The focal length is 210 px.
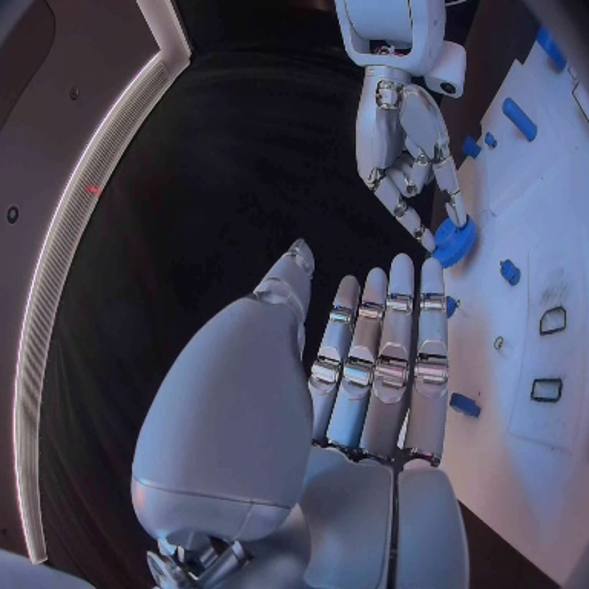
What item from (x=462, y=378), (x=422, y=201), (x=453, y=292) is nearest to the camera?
(x=462, y=378)

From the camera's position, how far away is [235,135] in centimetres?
75.2

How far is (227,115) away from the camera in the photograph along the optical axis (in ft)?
2.588

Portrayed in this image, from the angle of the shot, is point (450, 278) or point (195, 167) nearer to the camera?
point (450, 278)

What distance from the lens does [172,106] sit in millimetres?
904

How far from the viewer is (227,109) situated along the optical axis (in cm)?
80.0

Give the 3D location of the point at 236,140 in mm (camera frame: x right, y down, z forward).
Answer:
(-222, -500, 744)

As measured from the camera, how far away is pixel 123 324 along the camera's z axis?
0.658m

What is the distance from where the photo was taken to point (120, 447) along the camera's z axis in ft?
1.831

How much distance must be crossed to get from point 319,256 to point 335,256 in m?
0.045

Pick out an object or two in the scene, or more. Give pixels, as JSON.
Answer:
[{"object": "gear", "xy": [456, 241]}]

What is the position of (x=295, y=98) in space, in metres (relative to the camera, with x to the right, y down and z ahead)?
(0.010, -0.667, 0.755)

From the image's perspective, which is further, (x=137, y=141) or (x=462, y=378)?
(x=137, y=141)

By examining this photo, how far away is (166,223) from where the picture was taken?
0.716m

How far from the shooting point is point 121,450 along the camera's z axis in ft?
1.822

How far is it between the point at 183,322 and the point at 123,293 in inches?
13.75

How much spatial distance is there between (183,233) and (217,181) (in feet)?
0.651

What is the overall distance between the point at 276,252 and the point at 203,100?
2.791 feet
